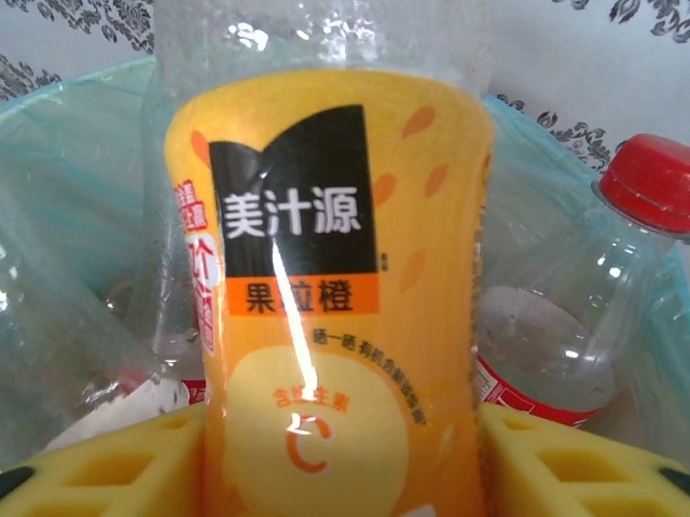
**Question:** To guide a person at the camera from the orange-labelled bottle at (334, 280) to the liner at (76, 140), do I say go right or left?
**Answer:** left

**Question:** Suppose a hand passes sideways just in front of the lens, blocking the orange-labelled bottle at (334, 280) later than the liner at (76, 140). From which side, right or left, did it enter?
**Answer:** left

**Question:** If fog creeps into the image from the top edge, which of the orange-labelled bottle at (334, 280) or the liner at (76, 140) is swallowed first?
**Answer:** the liner

